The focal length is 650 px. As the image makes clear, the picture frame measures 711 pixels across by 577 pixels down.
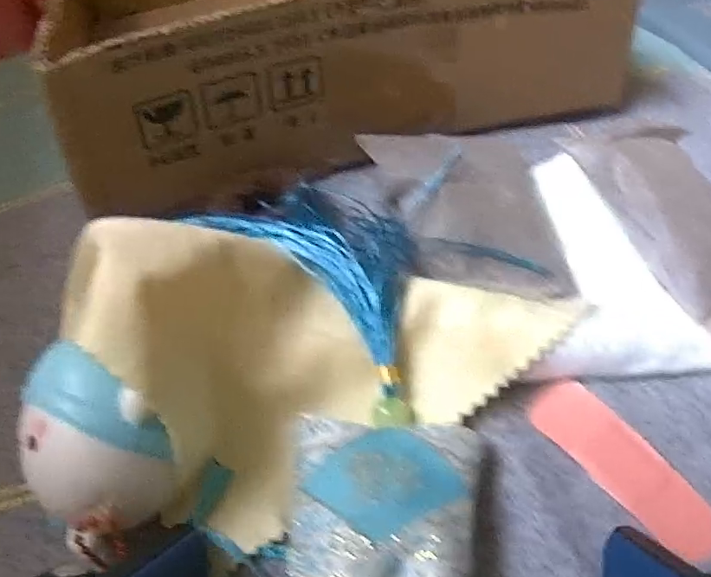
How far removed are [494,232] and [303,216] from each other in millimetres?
61

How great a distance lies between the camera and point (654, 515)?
0.480ft

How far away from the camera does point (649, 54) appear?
0.362 metres

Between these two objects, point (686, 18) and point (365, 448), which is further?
point (686, 18)

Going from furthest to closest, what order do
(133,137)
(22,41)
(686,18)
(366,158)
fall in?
(686,18), (22,41), (366,158), (133,137)

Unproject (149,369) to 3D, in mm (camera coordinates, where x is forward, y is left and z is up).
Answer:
(135, 45, -17)

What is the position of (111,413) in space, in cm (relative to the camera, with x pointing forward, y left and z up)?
(12.9, 5.3, -2.5)

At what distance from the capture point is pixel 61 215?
25.3 centimetres

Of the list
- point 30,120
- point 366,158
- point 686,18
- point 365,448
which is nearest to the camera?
point 365,448

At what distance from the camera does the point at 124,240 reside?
0.148m

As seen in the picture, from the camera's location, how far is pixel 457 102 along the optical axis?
0.261 m

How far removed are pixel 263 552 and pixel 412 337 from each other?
0.071 metres

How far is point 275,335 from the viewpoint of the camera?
6.82 inches

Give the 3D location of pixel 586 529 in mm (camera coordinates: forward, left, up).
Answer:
(146, -58, -60)

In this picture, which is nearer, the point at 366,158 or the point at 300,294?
the point at 300,294

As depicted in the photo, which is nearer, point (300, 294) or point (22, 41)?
point (300, 294)

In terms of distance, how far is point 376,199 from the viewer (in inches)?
9.69

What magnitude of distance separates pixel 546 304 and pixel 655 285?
44mm

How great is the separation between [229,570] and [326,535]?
3.3 centimetres

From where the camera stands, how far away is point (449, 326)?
0.178 meters

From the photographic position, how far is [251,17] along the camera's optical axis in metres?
0.203

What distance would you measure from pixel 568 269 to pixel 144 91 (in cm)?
15.7

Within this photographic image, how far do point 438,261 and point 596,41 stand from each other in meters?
0.146
